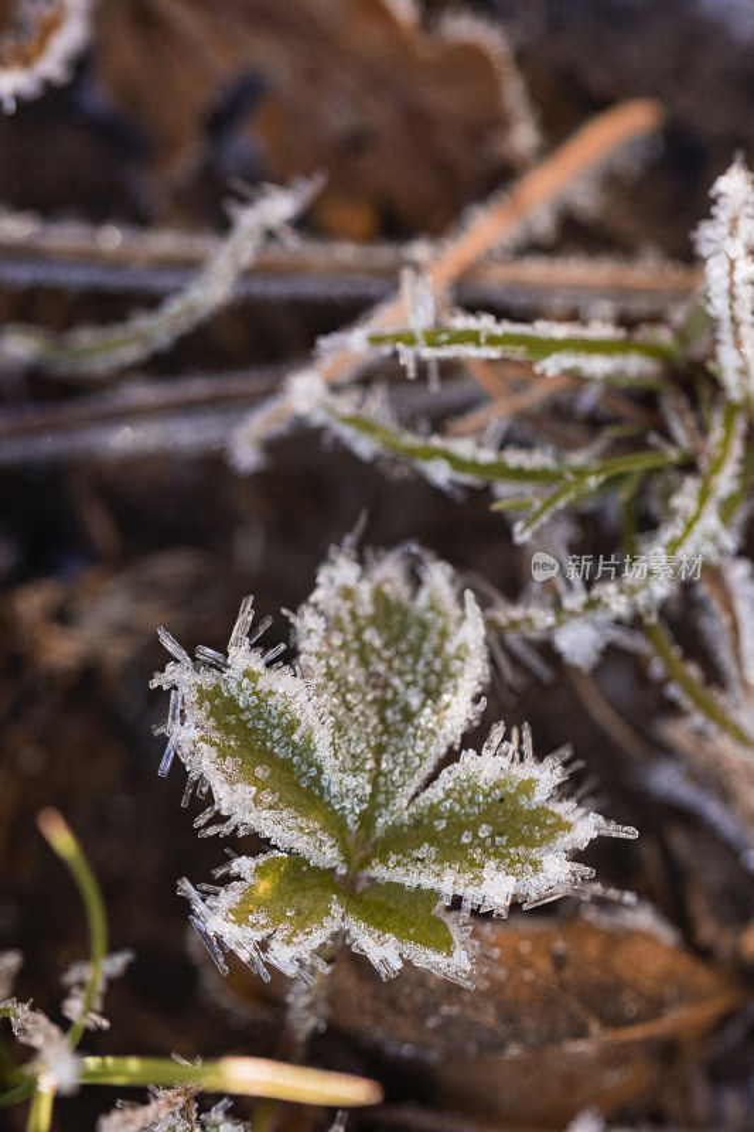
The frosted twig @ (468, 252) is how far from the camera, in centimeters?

That's 9.3 cm.

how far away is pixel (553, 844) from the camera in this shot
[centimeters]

Roughly 6.2 cm.

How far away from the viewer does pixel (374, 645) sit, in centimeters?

Somewhere near 6.8 cm.

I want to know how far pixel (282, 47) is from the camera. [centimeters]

10.5 cm.

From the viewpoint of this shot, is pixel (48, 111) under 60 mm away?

no

